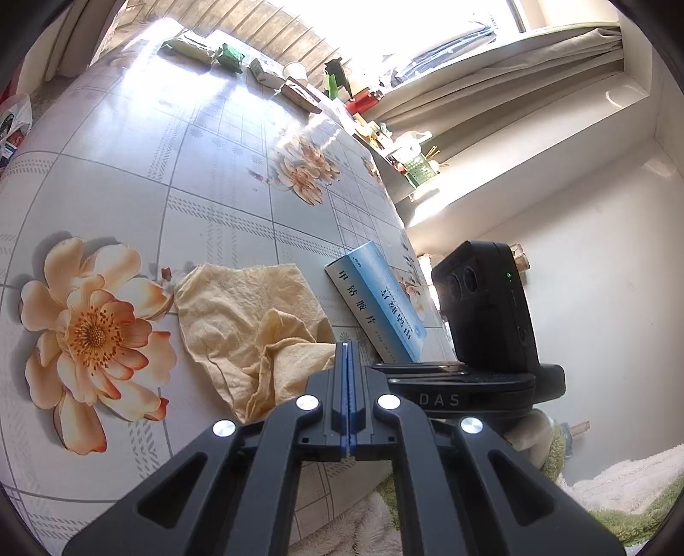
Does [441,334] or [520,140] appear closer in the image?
[441,334]

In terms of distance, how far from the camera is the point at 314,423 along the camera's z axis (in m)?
0.071

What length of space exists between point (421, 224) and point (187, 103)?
4.602 ft

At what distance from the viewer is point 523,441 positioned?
0.331 feet

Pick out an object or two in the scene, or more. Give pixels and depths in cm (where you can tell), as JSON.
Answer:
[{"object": "tabletop", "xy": [213, 180], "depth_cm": 18.7}, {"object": "tissue", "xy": [252, 337], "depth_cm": 14.2}, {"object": "blue tablet box", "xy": [376, 308], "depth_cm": 24.3}, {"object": "printed orange flower", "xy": [92, 337]}, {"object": "cup", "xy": [295, 71], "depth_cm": 54.7}, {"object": "bright window", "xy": [384, 30]}]

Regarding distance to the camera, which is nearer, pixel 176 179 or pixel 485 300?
pixel 485 300

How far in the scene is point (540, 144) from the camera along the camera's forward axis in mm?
947

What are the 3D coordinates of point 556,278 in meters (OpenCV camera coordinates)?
(1.408, -0.065, 1.299)

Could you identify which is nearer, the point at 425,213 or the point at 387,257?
the point at 387,257

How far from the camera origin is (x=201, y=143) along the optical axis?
7.45 inches

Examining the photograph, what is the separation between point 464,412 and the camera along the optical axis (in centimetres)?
9.8

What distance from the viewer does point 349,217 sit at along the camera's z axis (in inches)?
13.54

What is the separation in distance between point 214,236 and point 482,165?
147.8 cm

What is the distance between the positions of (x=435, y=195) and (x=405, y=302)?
1292 mm

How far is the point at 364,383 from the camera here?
0.295ft

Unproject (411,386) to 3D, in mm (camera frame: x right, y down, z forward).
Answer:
(28, 40, 99)

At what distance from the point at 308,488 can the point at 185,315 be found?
0.133 meters

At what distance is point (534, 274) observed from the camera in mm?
1412
